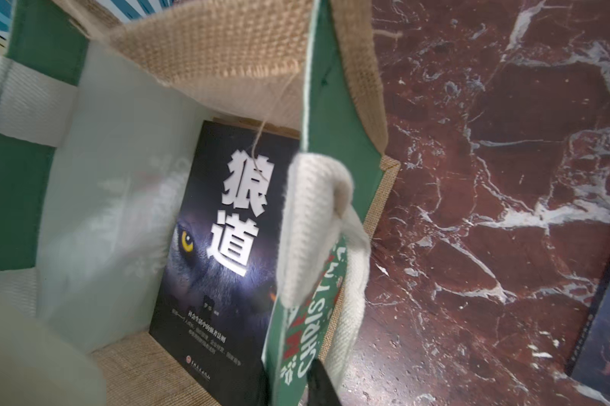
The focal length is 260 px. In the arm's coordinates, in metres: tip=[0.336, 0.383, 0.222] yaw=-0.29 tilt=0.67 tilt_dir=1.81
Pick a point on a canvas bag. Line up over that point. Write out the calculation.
Canvas bag: at (248, 59)
Where the gripper would land: (356, 293)
Gap right in the image ≈ -0.009 m
Gap up in the image ≈ 0.103 m
Image right, in the arm's axes = (cos(yaw), sin(yaw)) = (cos(-0.29), sin(-0.29)) = (0.958, -0.286)
Image up, in the arm's axes = (-sin(yaw), cos(yaw)) = (0.286, 0.958)
Move = gap right × image right + gap up × image up = -0.009 × (0.958, -0.286) + 0.103 × (0.286, 0.958) = (0.021, 0.101) m
Target = tip + move = (0.336, 0.383) + (0.021, 0.101) = (0.357, 0.484) m
Length of the move = √(0.021² + 0.101²) = 0.103 m
Lined up before the move (within 0.02 m)? 0.103 ≥ 0.02, so no
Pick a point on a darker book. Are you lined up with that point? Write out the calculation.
Darker book: at (215, 301)
Where the gripper would land: (356, 293)
Gap right in the image ≈ -0.108 m
Gap up in the image ≈ 0.000 m
Image right, in the arm's axes = (cos(yaw), sin(yaw)) = (cos(-0.29), sin(-0.29)) = (0.958, -0.286)
Image up, in the arm's axes = (-sin(yaw), cos(yaw)) = (0.286, 0.958)
Move = gap right × image right + gap up × image up = -0.108 × (0.958, -0.286) + 0.000 × (0.286, 0.958) = (-0.103, 0.031) m
Target = tip + move = (0.336, 0.383) + (-0.103, 0.031) = (0.233, 0.414) m
Length of the move = √((-0.103)² + 0.031²) = 0.108 m
Lined up (within 0.02 m)? 0.108 ≥ 0.02, so no
